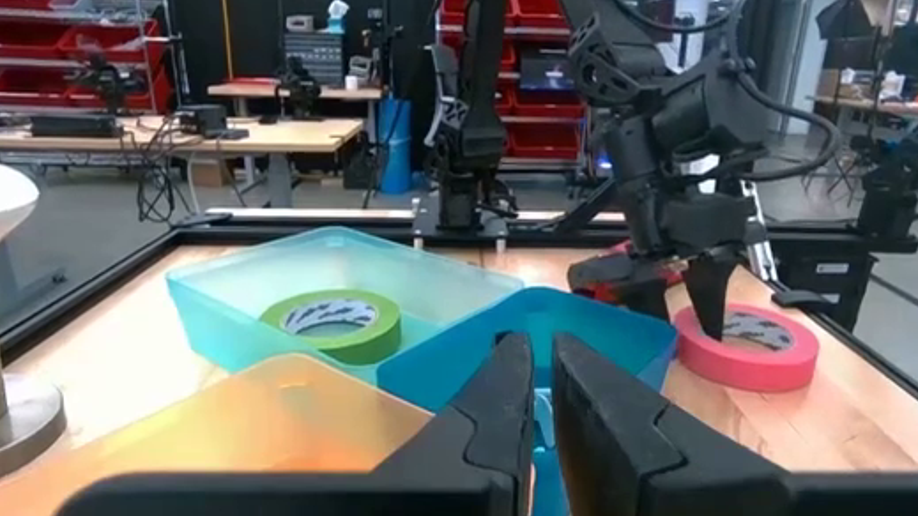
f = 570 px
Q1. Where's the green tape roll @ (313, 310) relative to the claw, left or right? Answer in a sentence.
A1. To line up with the green tape roll @ (313, 310), the gripper must shift left.

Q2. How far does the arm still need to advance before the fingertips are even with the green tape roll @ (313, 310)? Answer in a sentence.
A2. Looking down the gripper's axis, the fingertips are behind the green tape roll @ (313, 310) by 0.377 metres.

